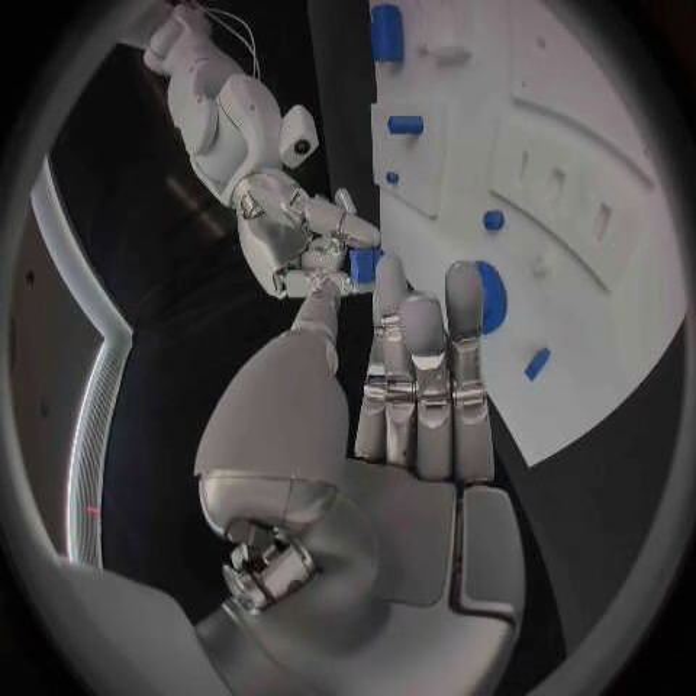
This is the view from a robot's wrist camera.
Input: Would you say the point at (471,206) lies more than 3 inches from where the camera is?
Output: Yes.
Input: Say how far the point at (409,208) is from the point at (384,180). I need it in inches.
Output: 2.3 inches.
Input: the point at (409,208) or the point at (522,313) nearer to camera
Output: The point at (522,313).
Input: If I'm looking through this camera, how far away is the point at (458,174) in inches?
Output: 6.1 inches.
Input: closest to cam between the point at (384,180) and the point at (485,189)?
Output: The point at (485,189).
